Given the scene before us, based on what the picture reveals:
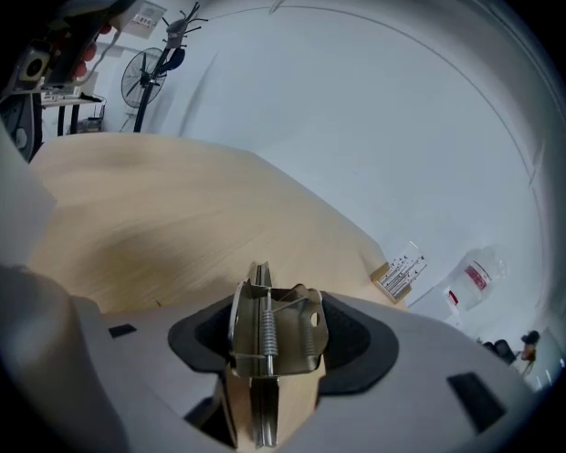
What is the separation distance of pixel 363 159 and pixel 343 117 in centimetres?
27.4

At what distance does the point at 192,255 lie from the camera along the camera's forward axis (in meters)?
0.14

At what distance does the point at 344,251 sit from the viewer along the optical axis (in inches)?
15.19

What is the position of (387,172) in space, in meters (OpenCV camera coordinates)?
(0.591, -0.305, 0.639)

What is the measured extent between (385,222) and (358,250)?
44.9 cm

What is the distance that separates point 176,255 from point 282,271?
14.1cm

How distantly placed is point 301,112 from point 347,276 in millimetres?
921

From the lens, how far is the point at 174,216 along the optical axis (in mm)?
163

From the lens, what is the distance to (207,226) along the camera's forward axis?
18.7 cm

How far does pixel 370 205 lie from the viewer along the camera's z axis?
733 mm

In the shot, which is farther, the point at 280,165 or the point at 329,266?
the point at 280,165

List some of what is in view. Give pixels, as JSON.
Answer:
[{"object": "metal spring clip", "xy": [268, 331]}]

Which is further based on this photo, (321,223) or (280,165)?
(280,165)

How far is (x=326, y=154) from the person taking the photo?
743 millimetres

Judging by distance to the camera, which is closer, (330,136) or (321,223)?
(321,223)

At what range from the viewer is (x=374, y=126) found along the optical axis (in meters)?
0.58

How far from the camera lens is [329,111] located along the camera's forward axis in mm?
650

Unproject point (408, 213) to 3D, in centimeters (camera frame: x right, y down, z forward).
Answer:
(74.3, -7.6, 64.9)
